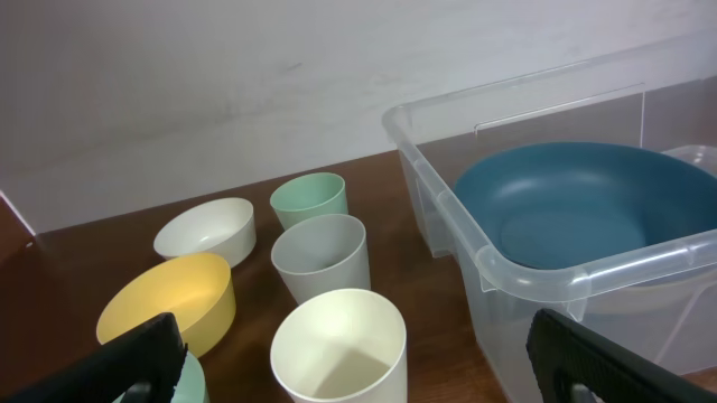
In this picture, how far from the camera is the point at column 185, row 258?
Depth: 14.9 inches.
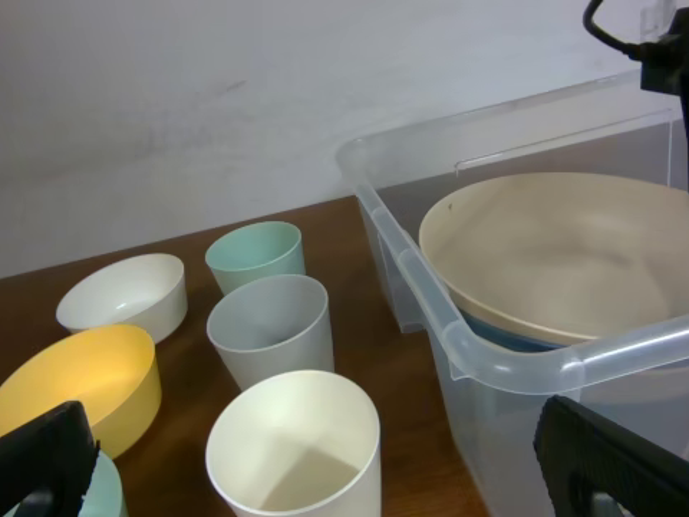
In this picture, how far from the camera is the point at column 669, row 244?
Depth: 13.4 inches.
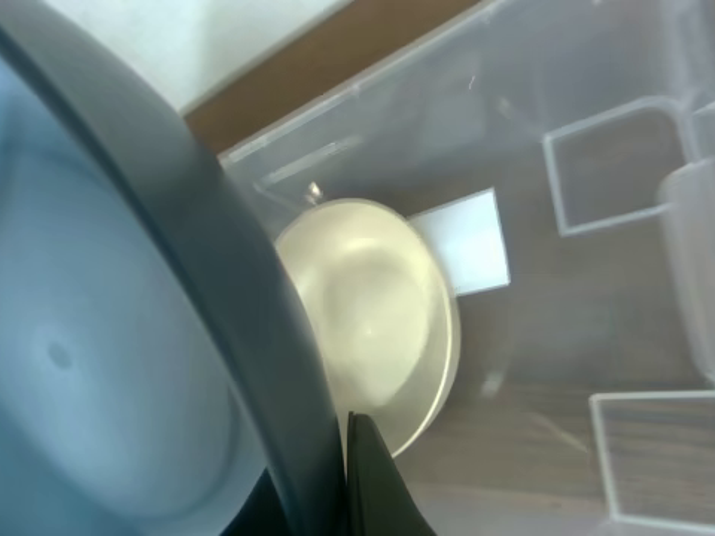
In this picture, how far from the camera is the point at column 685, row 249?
Depth: 11.3 inches.
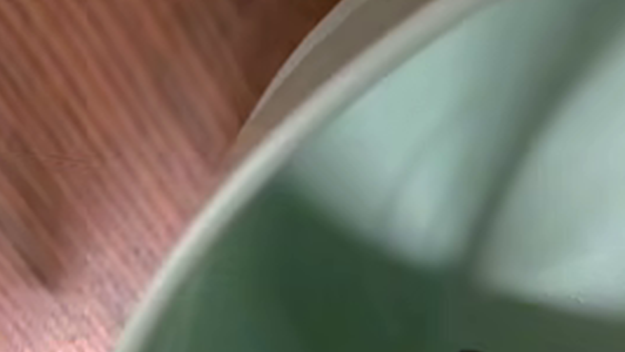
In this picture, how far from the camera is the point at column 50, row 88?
Depth: 3.5 inches.
